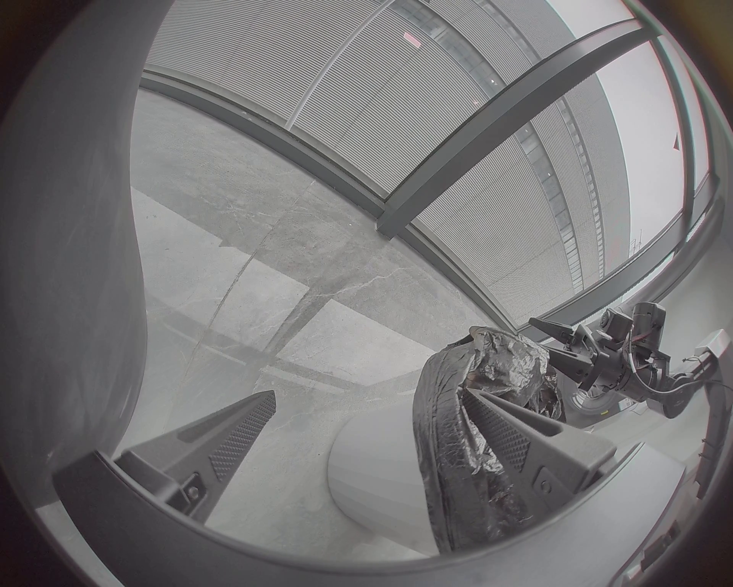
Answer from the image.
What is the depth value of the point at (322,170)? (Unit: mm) 571 mm
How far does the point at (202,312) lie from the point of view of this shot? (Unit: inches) 8.3 in
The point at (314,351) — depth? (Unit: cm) 29.4 cm
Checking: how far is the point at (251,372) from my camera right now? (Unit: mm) 219 mm
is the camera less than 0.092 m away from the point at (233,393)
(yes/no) no
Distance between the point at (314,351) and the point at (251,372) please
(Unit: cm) 10.0 cm
